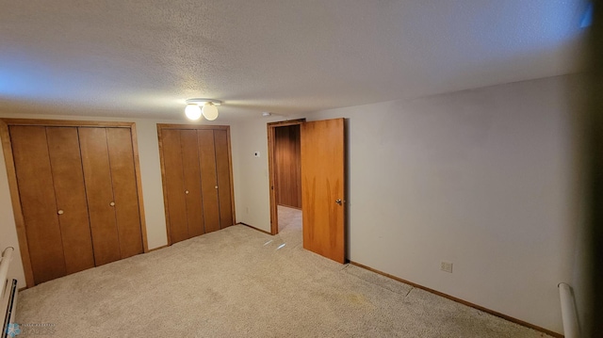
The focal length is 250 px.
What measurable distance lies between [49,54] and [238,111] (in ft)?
6.98

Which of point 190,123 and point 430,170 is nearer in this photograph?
point 430,170

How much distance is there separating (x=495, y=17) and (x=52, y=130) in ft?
14.1

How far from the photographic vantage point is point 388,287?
107 inches

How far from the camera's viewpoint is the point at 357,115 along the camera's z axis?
119 inches

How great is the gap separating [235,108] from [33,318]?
2.85 meters

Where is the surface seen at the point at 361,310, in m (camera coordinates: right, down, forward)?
(0.58, 1.37, 2.38)

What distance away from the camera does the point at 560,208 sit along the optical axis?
1925 mm

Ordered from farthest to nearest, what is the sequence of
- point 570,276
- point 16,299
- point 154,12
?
point 16,299, point 570,276, point 154,12

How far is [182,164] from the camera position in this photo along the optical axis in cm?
411

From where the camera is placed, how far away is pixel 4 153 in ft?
8.94

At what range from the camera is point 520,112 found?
1998 millimetres

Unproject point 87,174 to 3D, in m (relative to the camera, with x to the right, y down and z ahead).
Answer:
(-2.84, 0.07, 3.26)

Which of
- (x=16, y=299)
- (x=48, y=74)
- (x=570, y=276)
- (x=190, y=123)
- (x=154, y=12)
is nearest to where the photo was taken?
(x=154, y=12)

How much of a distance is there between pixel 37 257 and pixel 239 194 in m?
2.84

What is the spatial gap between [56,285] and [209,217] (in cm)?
208

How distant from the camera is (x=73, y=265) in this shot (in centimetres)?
321

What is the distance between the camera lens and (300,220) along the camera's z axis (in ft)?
16.9

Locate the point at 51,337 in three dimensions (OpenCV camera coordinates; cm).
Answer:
(-215, 145, 212)

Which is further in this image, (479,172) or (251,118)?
(251,118)

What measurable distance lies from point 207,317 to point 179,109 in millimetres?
2205

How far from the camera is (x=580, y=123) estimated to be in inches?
13.4

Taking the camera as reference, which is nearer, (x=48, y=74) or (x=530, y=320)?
(x=48, y=74)
